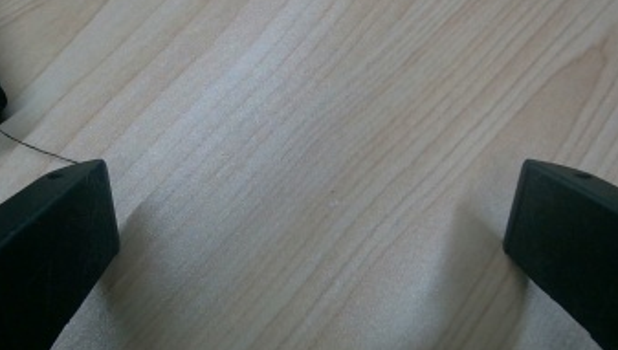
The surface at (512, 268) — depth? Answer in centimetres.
About 10 centimetres.
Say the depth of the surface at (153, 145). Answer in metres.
About 0.10 metres.
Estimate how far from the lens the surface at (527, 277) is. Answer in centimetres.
About 10 centimetres.
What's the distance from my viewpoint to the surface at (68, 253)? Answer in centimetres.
About 6 centimetres.
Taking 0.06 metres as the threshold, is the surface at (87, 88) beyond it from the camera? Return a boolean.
True
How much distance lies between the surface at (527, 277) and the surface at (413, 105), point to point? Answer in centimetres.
About 5 centimetres.
